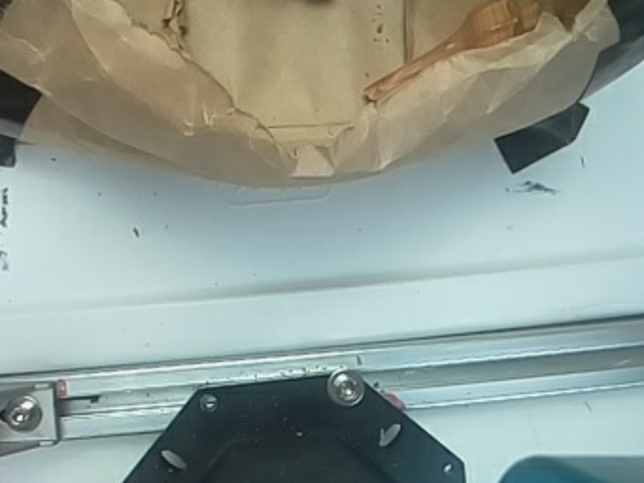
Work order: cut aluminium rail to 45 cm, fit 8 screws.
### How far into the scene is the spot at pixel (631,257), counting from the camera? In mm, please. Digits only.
305

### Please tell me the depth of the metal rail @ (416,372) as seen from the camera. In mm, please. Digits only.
286

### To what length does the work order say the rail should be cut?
45 cm

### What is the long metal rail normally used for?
It is normally used as a frame or track that other parts are bolted to.

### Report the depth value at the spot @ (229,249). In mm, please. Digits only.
284

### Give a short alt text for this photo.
Paper-lined container above a metal rail and black plate

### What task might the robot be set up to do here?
It may be picking up or using the wooden utensil in the paper-lined container, though no action is clearly under way.

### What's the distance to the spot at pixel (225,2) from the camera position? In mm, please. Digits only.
299

